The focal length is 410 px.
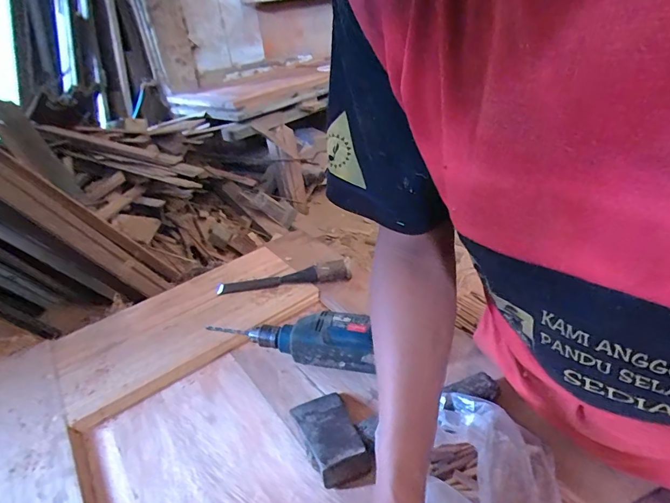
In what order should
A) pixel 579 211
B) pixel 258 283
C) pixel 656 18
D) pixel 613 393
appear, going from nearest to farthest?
pixel 656 18
pixel 579 211
pixel 613 393
pixel 258 283

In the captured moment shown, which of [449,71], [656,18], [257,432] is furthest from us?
[257,432]

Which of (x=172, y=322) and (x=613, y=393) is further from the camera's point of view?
(x=172, y=322)

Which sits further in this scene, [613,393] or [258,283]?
[258,283]

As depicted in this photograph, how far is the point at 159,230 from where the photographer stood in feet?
7.159

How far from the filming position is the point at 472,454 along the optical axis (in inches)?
17.04

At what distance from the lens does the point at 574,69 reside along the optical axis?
0.175 m

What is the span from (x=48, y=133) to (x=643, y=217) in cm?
291.9

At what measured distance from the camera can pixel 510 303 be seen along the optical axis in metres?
0.290

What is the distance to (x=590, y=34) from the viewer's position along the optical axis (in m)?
0.167

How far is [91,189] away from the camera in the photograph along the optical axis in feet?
6.817

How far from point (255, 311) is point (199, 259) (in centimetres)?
178.9

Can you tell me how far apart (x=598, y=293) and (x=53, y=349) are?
0.781 metres

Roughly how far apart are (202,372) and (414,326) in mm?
375

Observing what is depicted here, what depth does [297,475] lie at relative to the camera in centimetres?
46.3

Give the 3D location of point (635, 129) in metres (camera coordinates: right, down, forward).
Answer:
(0.127, -0.051, 0.173)

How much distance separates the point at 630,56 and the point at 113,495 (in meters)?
0.614

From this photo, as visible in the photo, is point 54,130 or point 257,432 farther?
point 54,130

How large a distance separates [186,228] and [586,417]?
239.6cm

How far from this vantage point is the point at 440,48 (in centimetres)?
22.6

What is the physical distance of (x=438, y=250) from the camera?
404 mm

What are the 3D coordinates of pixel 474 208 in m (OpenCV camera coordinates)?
(0.087, -0.027, 0.257)

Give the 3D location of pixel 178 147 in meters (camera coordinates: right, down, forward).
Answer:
(-0.965, -0.640, 2.528)
